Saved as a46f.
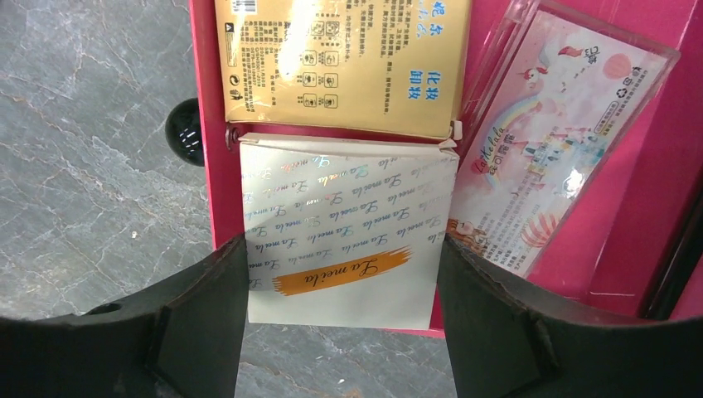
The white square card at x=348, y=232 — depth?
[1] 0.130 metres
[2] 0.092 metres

1

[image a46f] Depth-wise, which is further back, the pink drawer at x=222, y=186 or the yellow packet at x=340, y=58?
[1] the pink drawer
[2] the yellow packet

1

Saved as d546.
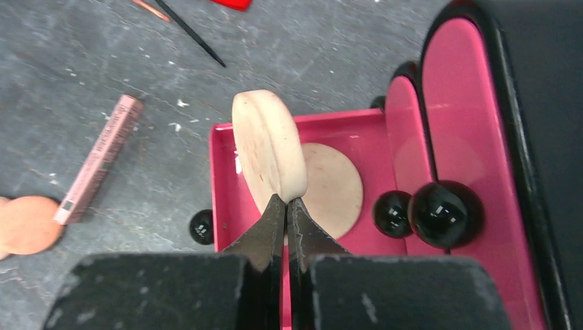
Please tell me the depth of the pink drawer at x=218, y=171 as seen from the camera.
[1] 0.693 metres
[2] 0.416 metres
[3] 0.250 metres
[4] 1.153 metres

3

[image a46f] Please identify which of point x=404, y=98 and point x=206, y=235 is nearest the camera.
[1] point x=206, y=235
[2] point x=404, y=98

2

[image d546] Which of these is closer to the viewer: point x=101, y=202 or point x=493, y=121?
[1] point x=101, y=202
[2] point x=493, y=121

2

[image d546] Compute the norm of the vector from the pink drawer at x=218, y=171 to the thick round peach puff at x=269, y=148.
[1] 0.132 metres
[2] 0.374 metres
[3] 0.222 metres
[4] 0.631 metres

1

